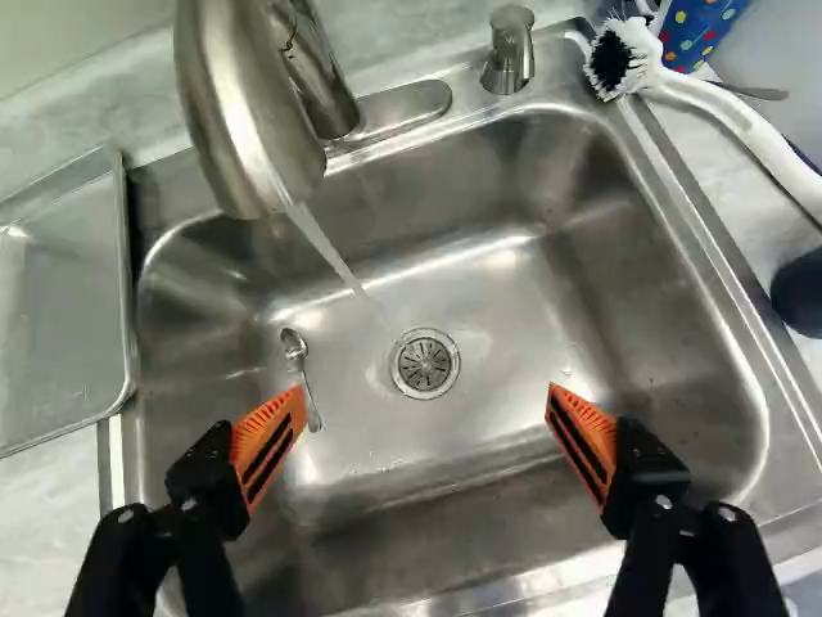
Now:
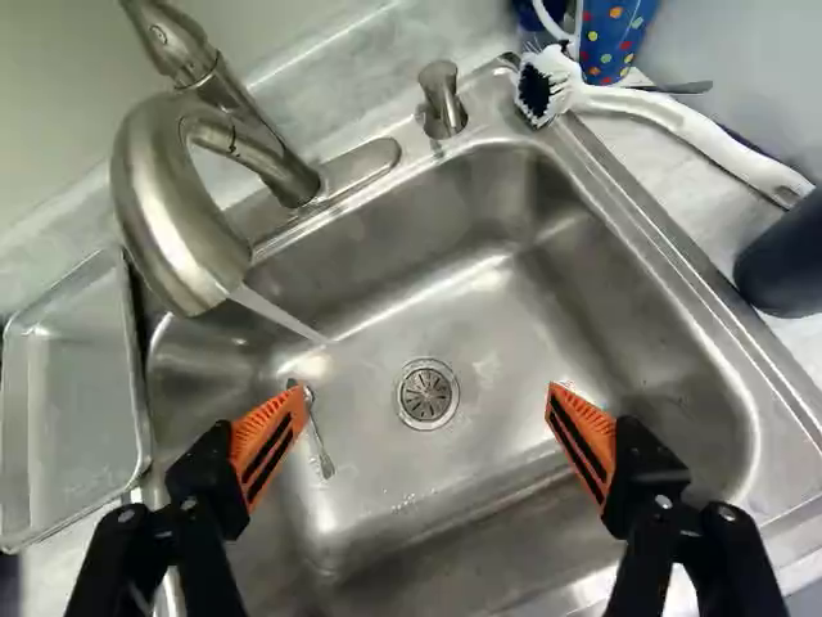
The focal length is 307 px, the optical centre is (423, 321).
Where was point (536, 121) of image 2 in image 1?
[603, 95]
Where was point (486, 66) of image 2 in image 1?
[555, 26]
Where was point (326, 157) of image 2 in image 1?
[367, 90]
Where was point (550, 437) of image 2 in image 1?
[543, 426]
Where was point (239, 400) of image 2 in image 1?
[231, 340]
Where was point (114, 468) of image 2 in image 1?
[93, 391]
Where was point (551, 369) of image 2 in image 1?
[555, 358]
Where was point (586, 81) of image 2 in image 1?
[663, 64]
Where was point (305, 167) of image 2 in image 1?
[347, 95]
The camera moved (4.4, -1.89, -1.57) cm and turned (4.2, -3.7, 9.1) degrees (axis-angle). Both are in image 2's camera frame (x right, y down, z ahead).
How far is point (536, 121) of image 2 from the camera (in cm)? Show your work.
Same point in image 1: (603, 95)
Lens distortion: small
Corrected for the turn = (603, 95) rotated by (-4.2, 3.7, -9.1) degrees = (584, 95)
Parallax in x = 584 − 536 = 48 px
Pixels from centre = 584 − 423 = 161 px
Depth = (focal length × move right − pixels from centre × move ahead) ÷ parallax = (307 × 4.4 − 161 × (-1.57)) ÷ 48 = (1350.8 − (-252.77)) ÷ 48 = 1603.57 ÷ 48 = 33.4 cm
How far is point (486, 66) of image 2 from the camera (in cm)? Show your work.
Same point in image 1: (555, 26)
Lens distortion: too large to triangulate
Estimated depth ≈ 38.5 cm
